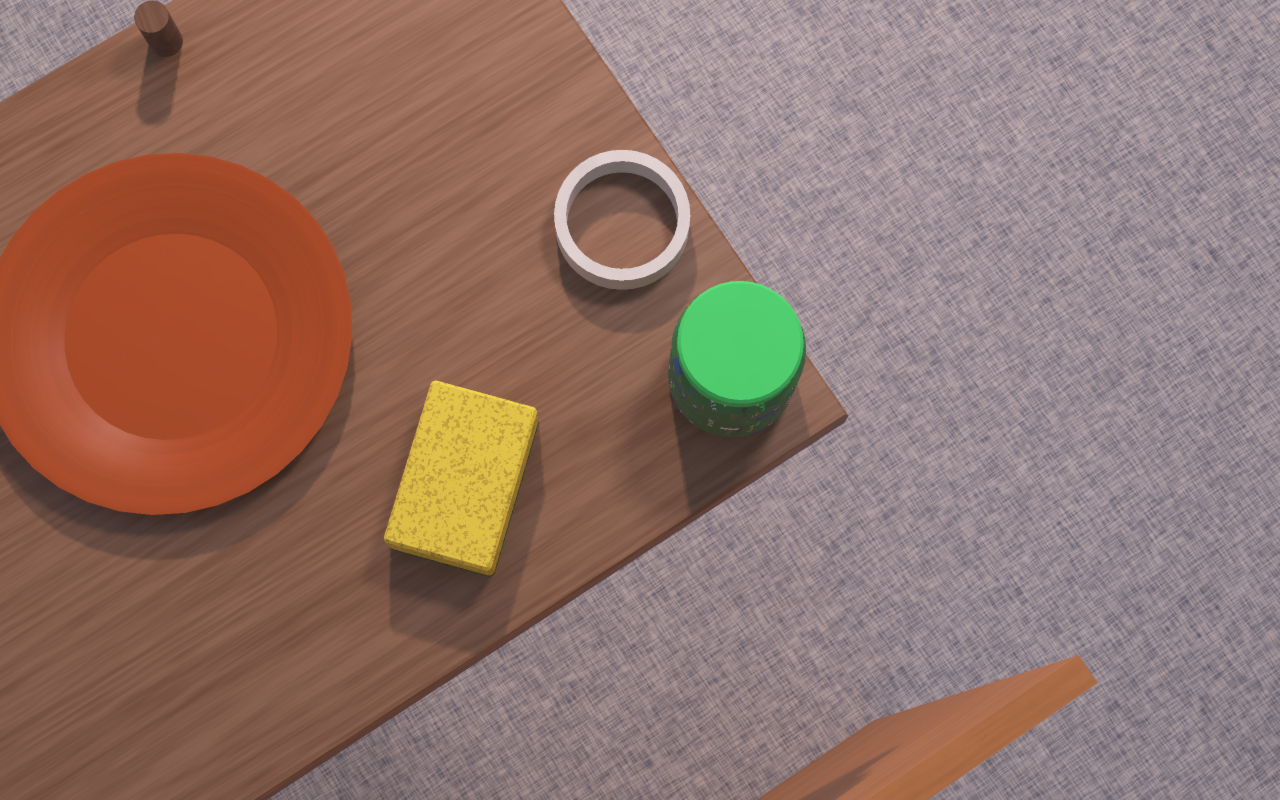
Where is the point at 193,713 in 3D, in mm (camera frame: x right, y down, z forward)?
(-291, 204, 1258)

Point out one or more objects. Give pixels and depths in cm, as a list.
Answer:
- sponge (462, 478): 125.4 cm
- jar (736, 358): 120.6 cm

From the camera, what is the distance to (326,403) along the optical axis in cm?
128.2

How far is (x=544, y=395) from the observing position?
4.280ft

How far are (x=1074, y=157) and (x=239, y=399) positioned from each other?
1.238 meters

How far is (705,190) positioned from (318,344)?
98.2cm

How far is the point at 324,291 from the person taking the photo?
1.301 metres

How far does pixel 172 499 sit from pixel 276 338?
0.129m

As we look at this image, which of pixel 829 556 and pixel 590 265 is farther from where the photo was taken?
pixel 829 556

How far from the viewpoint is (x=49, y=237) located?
1307mm

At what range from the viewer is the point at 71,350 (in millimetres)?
1303

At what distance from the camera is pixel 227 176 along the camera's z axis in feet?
4.315

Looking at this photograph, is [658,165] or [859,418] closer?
[658,165]

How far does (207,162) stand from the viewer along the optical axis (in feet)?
4.316

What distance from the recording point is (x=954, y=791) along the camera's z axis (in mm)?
2078

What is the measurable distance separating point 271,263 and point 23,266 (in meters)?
0.166

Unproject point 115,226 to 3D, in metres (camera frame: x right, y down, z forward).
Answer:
(-0.357, -0.118, 1.316)
